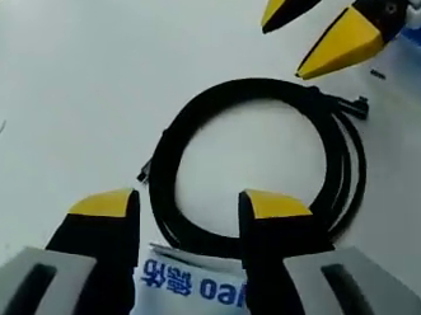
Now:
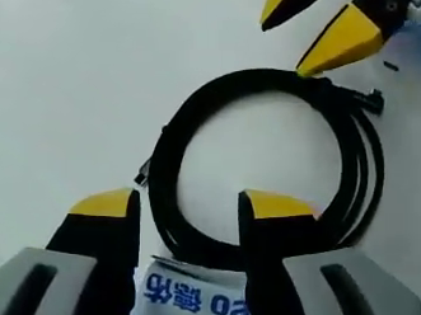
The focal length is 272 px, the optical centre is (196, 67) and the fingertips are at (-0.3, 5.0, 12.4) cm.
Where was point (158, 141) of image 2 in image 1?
[158, 144]
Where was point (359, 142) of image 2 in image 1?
[343, 145]
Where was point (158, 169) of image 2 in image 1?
[158, 169]
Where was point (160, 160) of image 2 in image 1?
[159, 161]
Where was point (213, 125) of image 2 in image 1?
[209, 129]
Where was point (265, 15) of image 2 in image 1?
[266, 18]
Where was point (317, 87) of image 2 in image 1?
[306, 94]
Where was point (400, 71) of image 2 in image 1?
[386, 79]
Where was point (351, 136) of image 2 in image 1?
[336, 139]
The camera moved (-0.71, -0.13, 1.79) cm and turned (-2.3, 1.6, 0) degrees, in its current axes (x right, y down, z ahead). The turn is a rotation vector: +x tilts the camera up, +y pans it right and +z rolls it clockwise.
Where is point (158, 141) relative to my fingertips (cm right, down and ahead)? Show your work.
In image 1: (158, 144)
Lens distortion: small
Corrected for the turn = (158, 144) rotated by (2.3, -1.6, 0) degrees = (151, 133)
Parallax in y = 133 - 141 = -8 px, too small to triangulate
Depth by eye ≈ 16.3 cm
Right of the camera ≈ -2.4 cm
Down from the camera ≈ 4.6 cm
From the fingertips = (right, down, depth) - fingertips = (-2.4, 4.6, 16.3) - (-0.3, 5.0, 12.4) = (-2.1, -0.4, 3.9) cm
Between the fingers? no
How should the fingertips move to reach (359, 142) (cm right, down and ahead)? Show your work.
In image 1: (343, 145)
Lens distortion: too large to triangulate
Depth by eye ≈ 13.1 cm
Right of the camera ≈ 9.3 cm
Down from the camera ≈ 4.3 cm
From the fingertips = (right, down, depth) - fingertips = (9.3, 4.3, 13.1) - (-0.3, 5.0, 12.4) = (9.6, -0.7, 0.7) cm
Between the fingers? no
